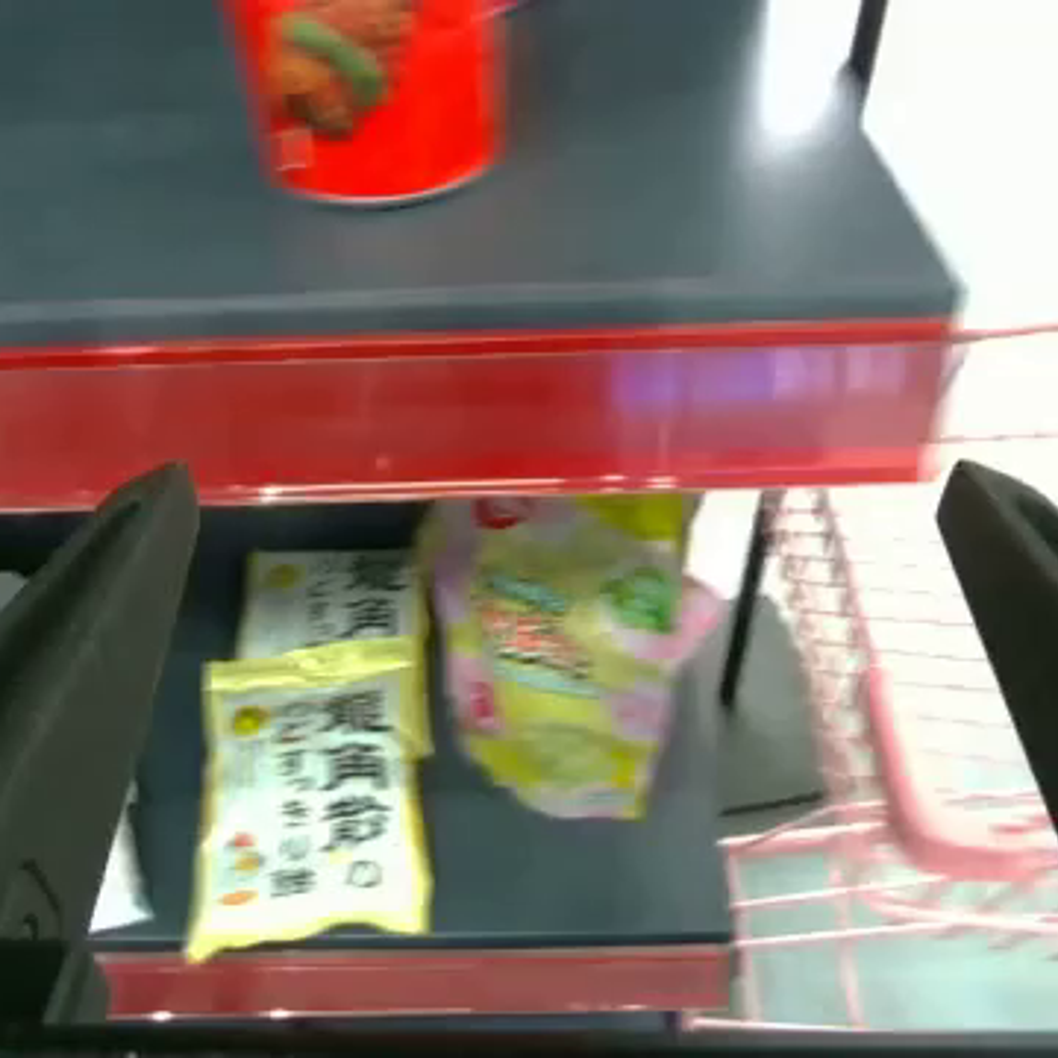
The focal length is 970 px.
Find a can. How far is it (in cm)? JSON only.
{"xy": [371, 74], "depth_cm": 22.4}
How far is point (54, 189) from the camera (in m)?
0.265
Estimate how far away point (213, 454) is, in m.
0.223
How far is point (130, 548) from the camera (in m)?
0.107
